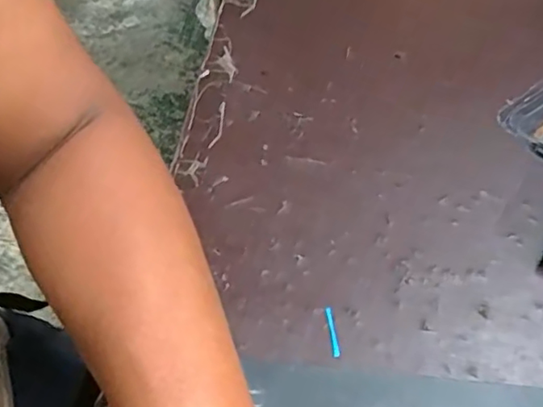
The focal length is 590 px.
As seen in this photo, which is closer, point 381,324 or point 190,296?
point 190,296

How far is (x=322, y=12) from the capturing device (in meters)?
1.268

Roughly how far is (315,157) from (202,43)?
4.956 feet

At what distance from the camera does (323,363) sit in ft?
1.241

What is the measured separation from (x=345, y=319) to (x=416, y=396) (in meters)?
0.069

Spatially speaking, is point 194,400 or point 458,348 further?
point 458,348

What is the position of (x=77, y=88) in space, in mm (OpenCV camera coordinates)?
(-99, -59, 308)

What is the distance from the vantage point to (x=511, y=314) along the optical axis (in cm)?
39.6

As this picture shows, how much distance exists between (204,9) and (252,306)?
1453 mm

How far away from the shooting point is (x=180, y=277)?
28.3 cm

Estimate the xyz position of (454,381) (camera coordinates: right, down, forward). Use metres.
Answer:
(0.116, 0.112, 0.367)

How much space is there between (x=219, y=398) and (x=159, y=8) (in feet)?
6.666

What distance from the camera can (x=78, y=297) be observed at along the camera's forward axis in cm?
27.4

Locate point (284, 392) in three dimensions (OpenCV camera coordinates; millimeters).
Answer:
(9, 117, 365)

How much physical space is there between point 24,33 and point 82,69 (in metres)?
0.047

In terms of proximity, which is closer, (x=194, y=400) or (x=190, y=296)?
(x=194, y=400)

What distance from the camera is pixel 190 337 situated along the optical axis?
26.4cm

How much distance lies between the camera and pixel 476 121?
0.534 meters

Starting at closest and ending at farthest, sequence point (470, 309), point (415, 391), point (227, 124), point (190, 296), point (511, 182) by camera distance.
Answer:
point (190, 296), point (415, 391), point (470, 309), point (511, 182), point (227, 124)

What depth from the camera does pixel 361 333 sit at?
0.394 metres

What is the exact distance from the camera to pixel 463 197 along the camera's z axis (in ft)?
1.539

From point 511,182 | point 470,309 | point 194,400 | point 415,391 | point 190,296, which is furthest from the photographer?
point 511,182

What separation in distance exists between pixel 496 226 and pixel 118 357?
31.3cm
